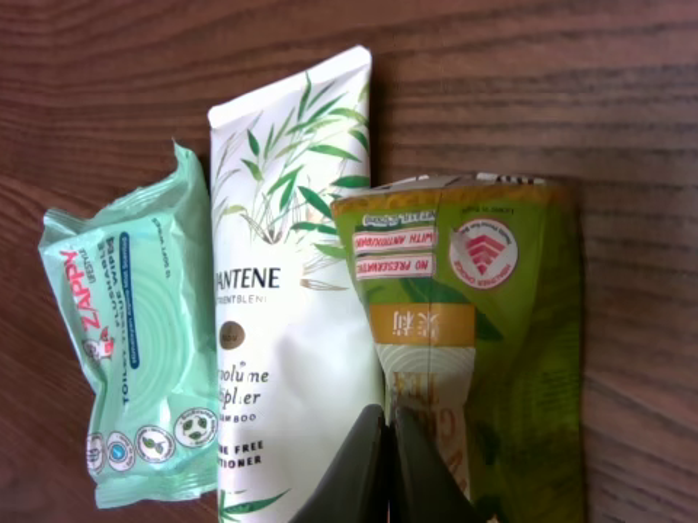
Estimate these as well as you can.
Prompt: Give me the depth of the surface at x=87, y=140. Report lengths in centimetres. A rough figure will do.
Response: Roughly 23 centimetres.

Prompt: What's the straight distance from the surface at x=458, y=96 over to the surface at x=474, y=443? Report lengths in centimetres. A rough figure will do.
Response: Roughly 10 centimetres.

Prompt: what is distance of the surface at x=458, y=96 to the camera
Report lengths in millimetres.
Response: Roughly 142 millimetres.

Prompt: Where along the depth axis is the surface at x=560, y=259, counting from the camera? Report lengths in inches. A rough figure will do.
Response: Roughly 4 inches.

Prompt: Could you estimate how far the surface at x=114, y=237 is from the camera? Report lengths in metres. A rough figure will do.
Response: Roughly 0.18 metres.

